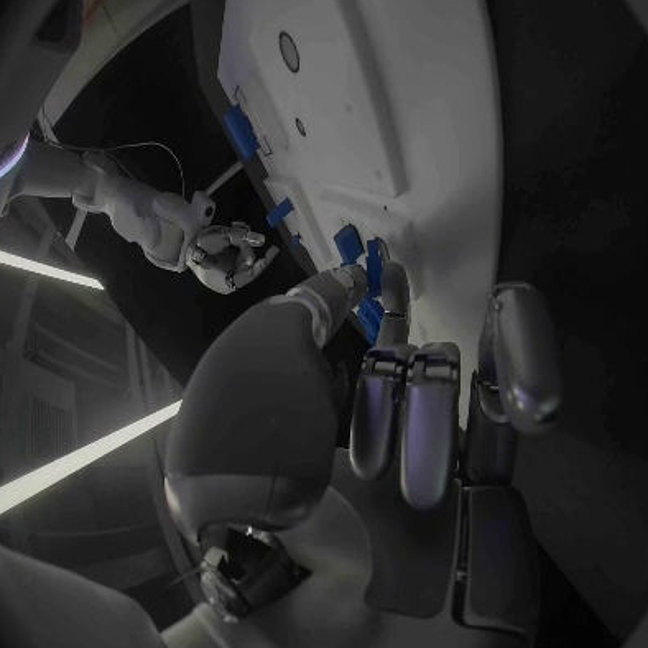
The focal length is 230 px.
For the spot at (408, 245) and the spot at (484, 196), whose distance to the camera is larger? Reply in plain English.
Between the spot at (408, 245) and the spot at (484, 196), the more distant from the lens is the spot at (408, 245).

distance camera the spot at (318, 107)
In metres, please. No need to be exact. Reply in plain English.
Measured from the camera, the spot at (318, 107) is 0.11 m away.

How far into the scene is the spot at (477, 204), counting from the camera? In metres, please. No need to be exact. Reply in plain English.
Measured from the camera, the spot at (477, 204) is 0.07 m away.

